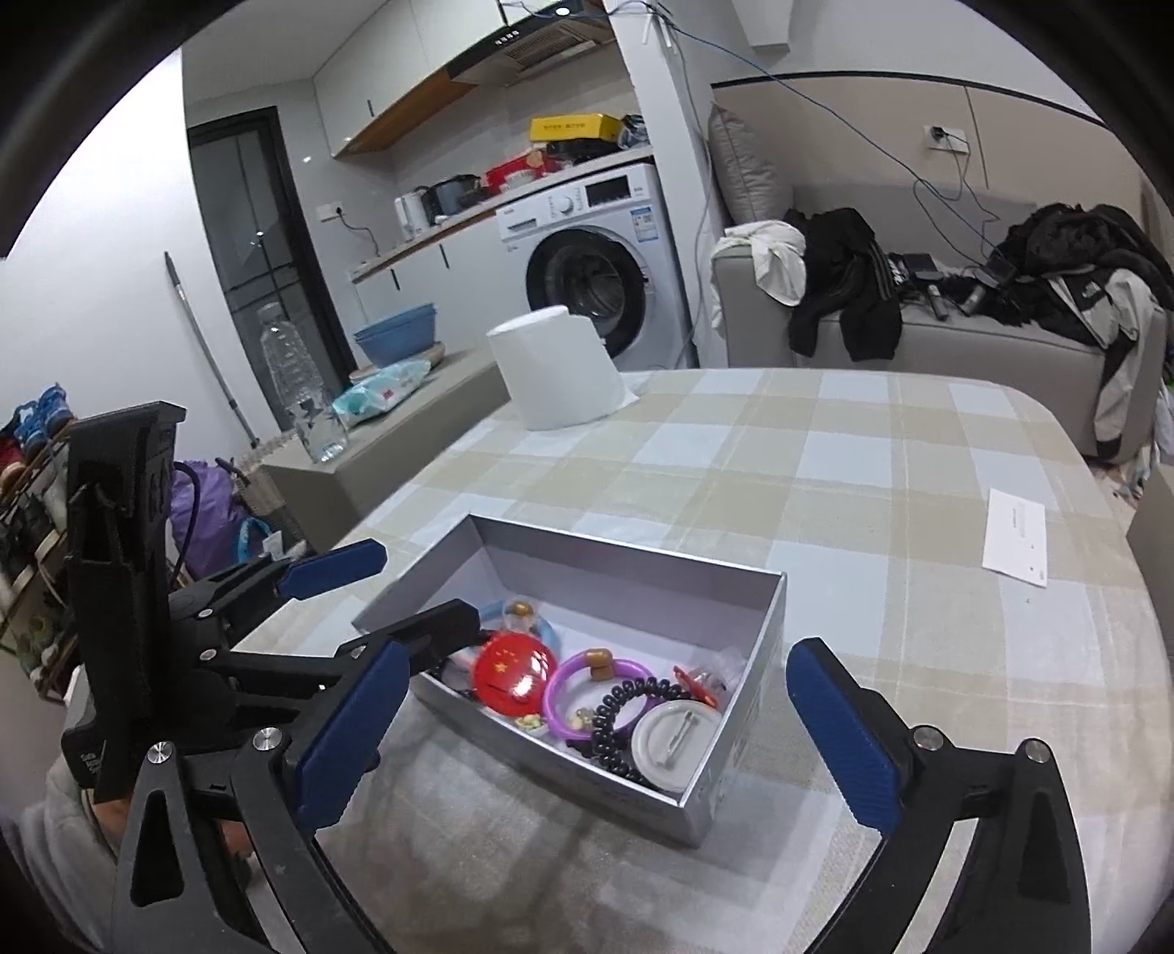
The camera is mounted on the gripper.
**Judging by the image, how wide do you think the white paper roll is?**
11.7 centimeters

**Which one is deeper in the image, the grey cardboard box at pixel (662,610) or the white paper roll?**
The white paper roll

**How far does the red charm at pixel (515,667) lie from the point of view of this shot?**
20.6 centimeters

